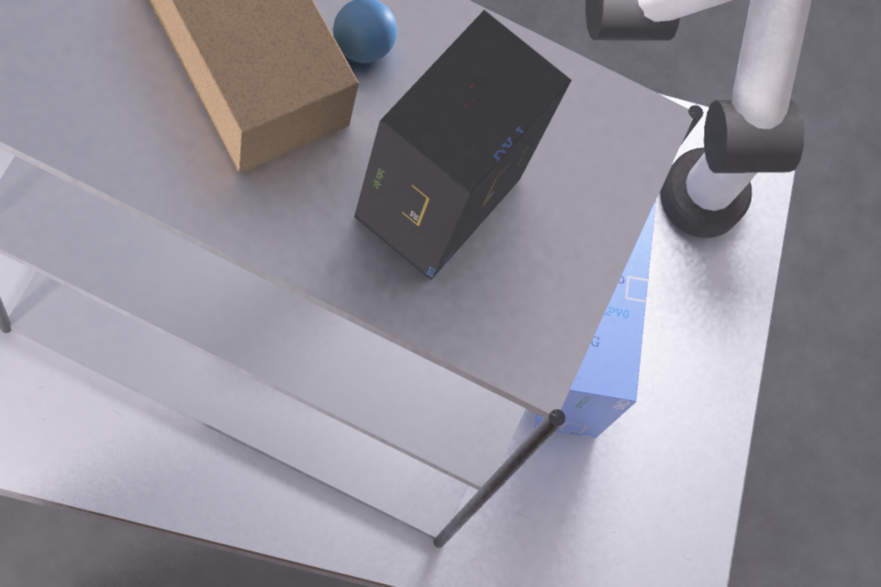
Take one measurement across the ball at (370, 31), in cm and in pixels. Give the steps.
True size ≈ 4.2 cm
Opposite edges: (333, 31), (396, 31)
Size in the image = 396 - 333 = 63 px
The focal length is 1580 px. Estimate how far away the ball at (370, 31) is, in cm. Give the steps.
Distance from the camera = focal length · true size / size in the image = 1580 · 4.2 / 63 = 105.3 cm
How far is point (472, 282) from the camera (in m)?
1.035
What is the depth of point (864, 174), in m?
2.466
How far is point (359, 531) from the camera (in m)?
1.511
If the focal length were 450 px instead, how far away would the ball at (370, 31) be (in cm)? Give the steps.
Distance from the camera = focal length · true size / size in the image = 450 · 4.2 / 63 = 30.0 cm
